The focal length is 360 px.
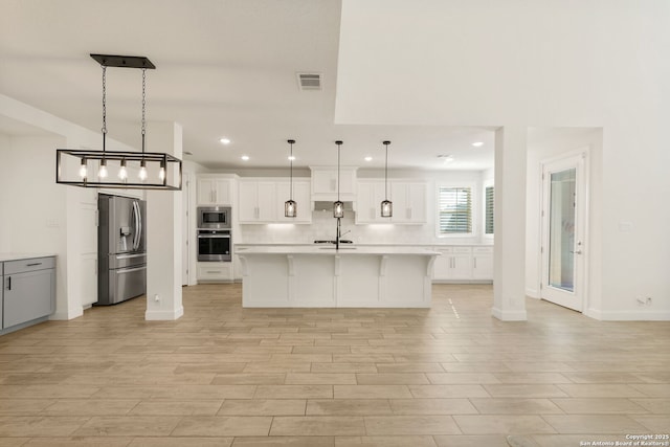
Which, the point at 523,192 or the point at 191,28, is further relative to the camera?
the point at 523,192

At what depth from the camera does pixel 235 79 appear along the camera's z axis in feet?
11.1

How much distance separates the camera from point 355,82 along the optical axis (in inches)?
189

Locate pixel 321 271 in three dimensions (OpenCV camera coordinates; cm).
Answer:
(-20, 75, 566)

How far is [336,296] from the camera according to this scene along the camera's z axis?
18.5ft

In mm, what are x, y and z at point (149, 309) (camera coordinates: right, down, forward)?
(-2435, 1125, 4754)

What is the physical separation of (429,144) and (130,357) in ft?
16.8

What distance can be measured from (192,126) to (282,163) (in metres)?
3.05

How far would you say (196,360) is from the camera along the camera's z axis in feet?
11.1

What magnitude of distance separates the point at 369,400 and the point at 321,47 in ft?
8.72

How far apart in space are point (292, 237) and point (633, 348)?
6.35m

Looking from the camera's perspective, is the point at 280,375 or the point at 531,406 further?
the point at 280,375

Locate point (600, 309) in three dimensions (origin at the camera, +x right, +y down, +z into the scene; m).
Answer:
(3.55, 1.15, 4.86)

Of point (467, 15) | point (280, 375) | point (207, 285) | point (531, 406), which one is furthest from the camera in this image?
point (207, 285)

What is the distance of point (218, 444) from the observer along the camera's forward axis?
6.83 ft

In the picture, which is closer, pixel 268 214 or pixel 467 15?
pixel 467 15

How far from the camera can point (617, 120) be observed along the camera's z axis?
15.9 feet

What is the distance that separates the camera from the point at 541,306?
566 cm

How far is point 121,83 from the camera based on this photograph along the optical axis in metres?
3.46

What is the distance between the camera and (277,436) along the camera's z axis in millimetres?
2170

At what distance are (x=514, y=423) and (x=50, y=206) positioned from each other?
18.6ft

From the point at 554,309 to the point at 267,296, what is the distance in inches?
171

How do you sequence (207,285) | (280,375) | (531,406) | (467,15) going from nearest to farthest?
(531,406) → (280,375) → (467,15) → (207,285)
